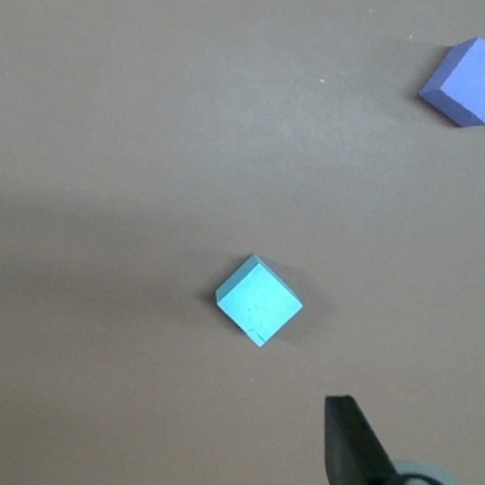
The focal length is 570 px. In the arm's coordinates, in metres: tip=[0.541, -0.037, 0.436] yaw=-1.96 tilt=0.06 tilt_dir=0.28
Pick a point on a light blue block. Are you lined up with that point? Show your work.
Light blue block: at (254, 298)
Going straight down, the gripper lands at: (198, 226)
Error right in the picture ≈ 0.055 m
Error up in the picture ≈ -0.064 m
Picture right, in the arm's axes = (cos(yaw), sin(yaw)) = (cos(-1.96), sin(-1.96)) = (-0.379, -0.925)
Picture up, in the arm's axes = (-sin(yaw), cos(yaw)) = (0.925, -0.379)
Move = error right · picture right + error up · picture up = 0.055 · (-0.379, -0.925) + (-0.064) · (0.925, -0.379) = (-0.080, -0.027) m
Target = tip + move = (0.541, -0.037) + (-0.080, -0.027) = (0.461, -0.064) m
Distance to move = √((-0.080)² + (-0.027)²) = 0.084 m
Lined up (within 0.02 m)? 0.084 ≥ 0.02, so no
